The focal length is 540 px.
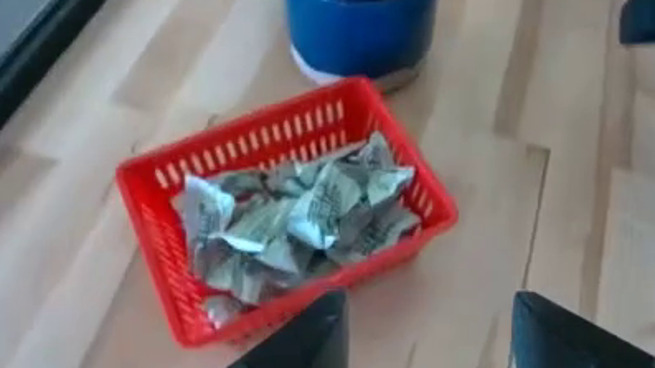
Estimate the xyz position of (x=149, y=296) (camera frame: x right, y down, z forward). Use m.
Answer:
(-0.103, 0.066, 0.318)

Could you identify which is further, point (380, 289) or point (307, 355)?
point (380, 289)

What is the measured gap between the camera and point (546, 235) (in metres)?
0.326

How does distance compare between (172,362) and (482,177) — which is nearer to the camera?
(172,362)

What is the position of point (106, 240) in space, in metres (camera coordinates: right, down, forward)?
(-0.134, 0.035, 0.339)

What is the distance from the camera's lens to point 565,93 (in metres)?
0.386

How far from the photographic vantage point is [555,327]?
82 millimetres

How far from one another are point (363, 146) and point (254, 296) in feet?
0.369

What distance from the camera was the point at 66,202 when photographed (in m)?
0.354

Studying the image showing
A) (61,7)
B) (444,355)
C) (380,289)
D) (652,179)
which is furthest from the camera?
(61,7)

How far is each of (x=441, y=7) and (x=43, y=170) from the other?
0.315m

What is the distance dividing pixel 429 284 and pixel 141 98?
24.1cm

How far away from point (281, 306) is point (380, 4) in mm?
185

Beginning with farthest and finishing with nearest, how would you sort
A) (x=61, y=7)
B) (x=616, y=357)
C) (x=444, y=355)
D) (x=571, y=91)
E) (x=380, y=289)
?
(x=61, y=7) > (x=571, y=91) > (x=380, y=289) > (x=444, y=355) > (x=616, y=357)

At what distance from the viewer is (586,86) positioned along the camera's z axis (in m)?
0.390

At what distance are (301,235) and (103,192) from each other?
0.499 ft

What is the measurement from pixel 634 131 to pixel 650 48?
0.089 meters

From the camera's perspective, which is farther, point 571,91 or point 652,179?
point 571,91

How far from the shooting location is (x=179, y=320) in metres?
0.249

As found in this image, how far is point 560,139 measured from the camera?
1.197 ft

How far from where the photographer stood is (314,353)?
0.075 metres

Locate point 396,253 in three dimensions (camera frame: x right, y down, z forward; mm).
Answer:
(35, 35, 267)

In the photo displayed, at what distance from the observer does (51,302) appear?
319 millimetres
